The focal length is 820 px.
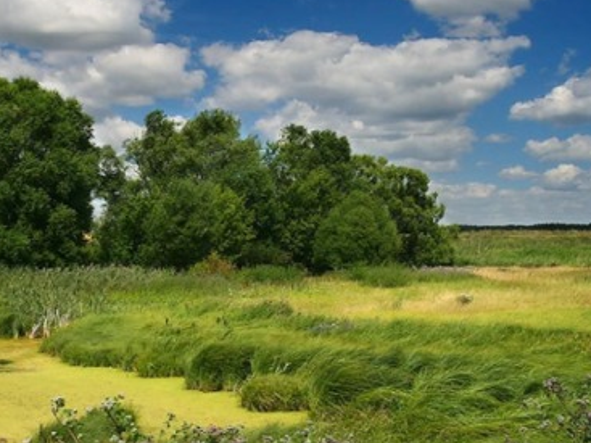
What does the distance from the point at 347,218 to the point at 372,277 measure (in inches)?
274

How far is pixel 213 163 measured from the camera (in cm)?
4966

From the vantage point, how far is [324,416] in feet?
35.6

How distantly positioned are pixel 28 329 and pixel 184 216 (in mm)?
17028

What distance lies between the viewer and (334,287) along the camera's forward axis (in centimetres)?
3364

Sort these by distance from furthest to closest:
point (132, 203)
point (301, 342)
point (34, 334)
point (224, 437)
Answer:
1. point (132, 203)
2. point (34, 334)
3. point (301, 342)
4. point (224, 437)

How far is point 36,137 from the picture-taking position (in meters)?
41.8

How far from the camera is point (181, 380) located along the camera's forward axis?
592 inches

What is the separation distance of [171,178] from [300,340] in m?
33.1

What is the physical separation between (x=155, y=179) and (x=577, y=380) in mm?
39802

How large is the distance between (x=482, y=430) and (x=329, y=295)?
65.8 ft

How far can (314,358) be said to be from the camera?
13.5 meters

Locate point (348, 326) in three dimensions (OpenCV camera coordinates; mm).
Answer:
(1123, 2227, 17886)

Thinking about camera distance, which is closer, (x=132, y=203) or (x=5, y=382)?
(x=5, y=382)

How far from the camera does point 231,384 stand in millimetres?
14006

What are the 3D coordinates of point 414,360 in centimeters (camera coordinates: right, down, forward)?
(183, 213, 1302)

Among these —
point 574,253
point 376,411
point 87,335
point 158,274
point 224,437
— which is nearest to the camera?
point 224,437

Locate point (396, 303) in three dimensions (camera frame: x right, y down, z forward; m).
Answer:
(2.97, 2.41, 24.72)

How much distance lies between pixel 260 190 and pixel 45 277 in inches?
587

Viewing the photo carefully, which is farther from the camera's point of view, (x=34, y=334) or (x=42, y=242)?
(x=42, y=242)

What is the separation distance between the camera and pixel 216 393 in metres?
13.7

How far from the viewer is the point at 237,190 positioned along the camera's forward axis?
4406 cm
